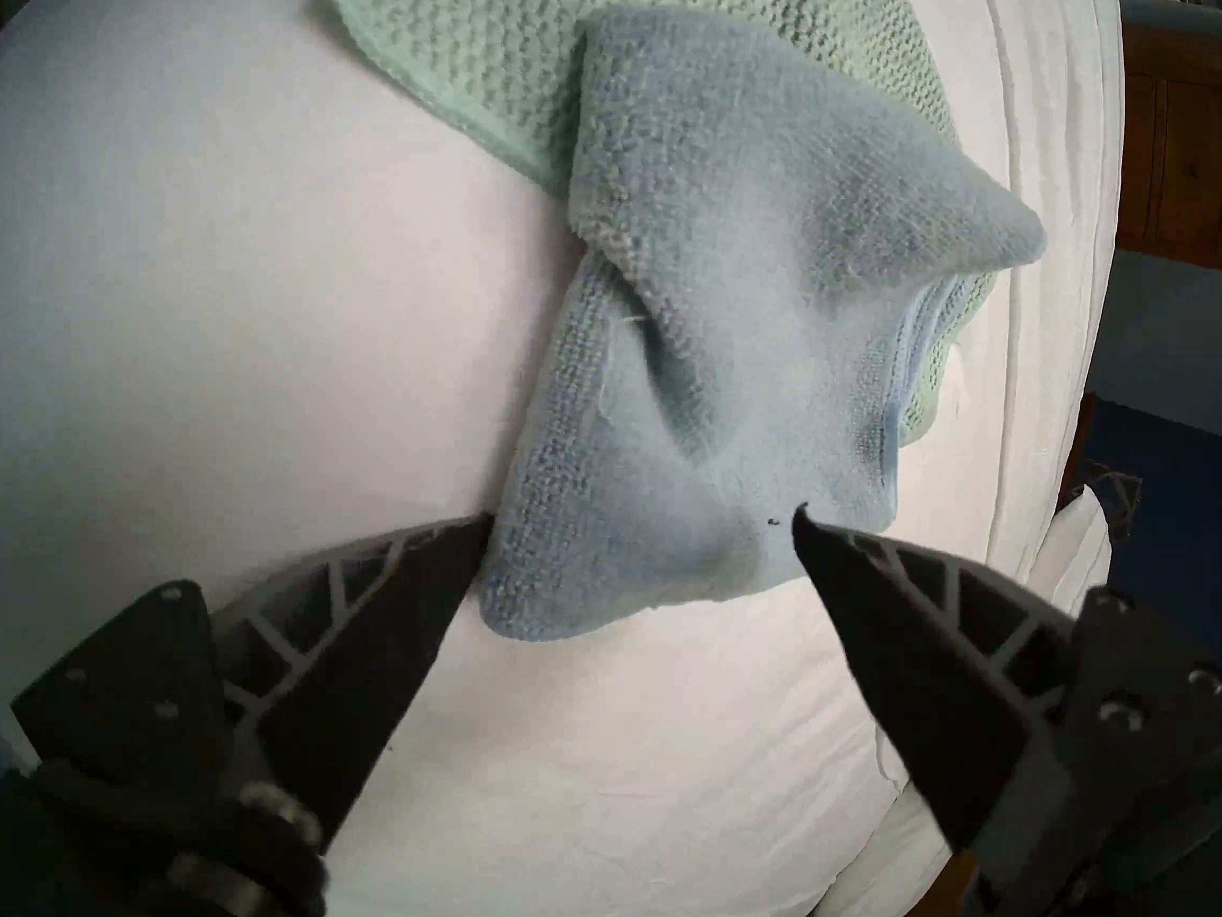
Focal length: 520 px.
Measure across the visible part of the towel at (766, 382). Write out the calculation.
Physical span ≈ 13.5 cm
Edges: (726, 597), (827, 68)
Span in the image = √((827 − 726)² + (597 − 68)²) = 539 px
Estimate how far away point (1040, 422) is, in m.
0.510
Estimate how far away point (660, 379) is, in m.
0.115
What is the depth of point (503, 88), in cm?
9.8
